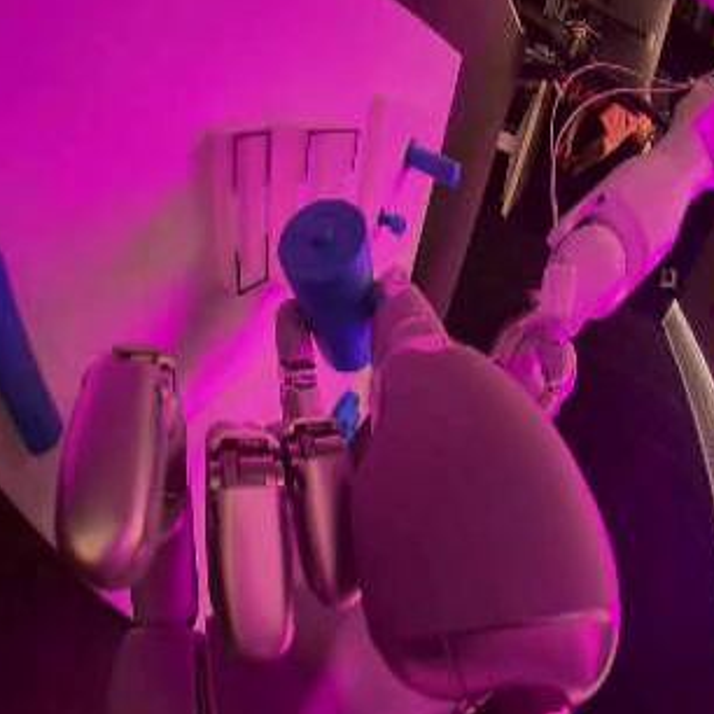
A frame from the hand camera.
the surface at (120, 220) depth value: 0.08 m.
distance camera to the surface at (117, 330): 0.09 m.
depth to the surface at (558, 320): 0.31 m.
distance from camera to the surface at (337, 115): 0.15 m.
